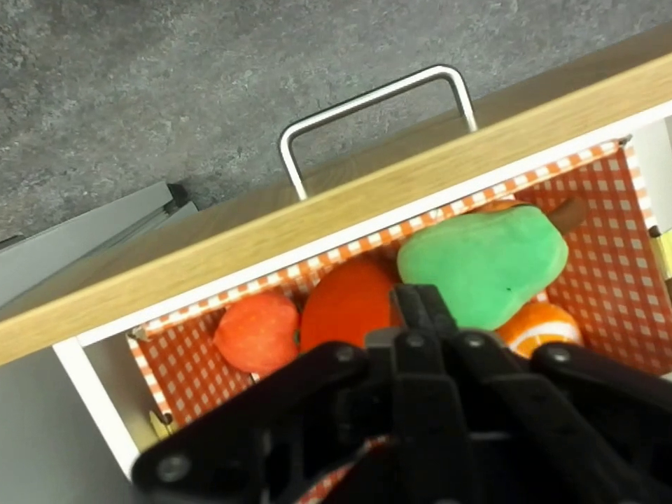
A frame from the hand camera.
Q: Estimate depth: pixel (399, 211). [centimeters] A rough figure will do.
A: About 21 centimeters
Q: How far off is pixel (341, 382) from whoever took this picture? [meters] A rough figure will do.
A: About 0.11 meters
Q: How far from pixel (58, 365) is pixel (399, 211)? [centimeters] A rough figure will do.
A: About 34 centimeters
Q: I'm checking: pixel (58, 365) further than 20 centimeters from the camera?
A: Yes
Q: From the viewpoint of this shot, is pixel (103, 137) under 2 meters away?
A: Yes
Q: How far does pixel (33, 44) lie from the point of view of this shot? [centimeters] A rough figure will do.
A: About 97 centimeters
